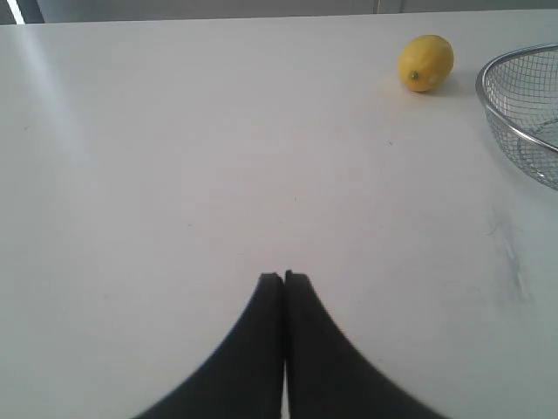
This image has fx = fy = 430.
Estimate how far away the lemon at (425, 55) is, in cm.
45.3
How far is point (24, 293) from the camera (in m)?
0.282
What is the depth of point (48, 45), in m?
0.612
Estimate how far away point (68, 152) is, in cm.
40.8
